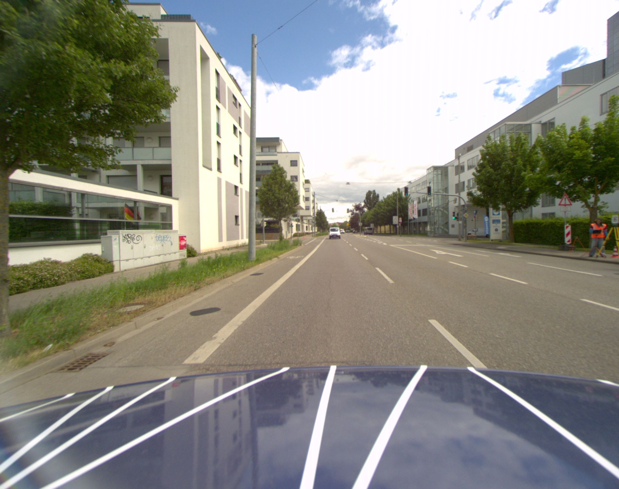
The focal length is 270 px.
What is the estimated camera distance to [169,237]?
14.6 m

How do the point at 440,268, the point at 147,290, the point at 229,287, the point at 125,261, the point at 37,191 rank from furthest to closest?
the point at 37,191 → the point at 125,261 → the point at 440,268 → the point at 229,287 → the point at 147,290

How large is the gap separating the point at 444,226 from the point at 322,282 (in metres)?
52.0

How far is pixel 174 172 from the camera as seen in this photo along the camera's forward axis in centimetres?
2140

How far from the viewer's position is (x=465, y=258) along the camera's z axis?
1244 cm

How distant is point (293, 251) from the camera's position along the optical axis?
67.2 ft

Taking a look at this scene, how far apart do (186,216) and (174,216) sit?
67 cm

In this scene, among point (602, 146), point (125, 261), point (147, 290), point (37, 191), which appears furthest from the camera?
point (37, 191)

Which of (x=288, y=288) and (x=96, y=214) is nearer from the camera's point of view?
(x=288, y=288)

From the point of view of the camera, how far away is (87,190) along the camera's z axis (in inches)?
475

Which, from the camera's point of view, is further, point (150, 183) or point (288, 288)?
point (150, 183)

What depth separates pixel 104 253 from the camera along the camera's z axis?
11.1 meters

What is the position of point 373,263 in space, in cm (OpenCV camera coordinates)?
(301, 85, 1211)

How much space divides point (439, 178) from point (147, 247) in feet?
175

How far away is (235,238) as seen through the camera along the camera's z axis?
1004 inches

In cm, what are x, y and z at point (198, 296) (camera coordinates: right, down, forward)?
(-270, 127, 698)

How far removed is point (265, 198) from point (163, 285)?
15.9 meters

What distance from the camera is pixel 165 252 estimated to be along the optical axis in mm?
14215

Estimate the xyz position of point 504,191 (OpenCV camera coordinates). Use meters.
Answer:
(16.18, -4.34, 20.41)

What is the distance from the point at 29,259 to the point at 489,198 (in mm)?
28299

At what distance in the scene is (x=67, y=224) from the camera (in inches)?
471

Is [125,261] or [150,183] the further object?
[150,183]

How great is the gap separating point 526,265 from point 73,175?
13881mm
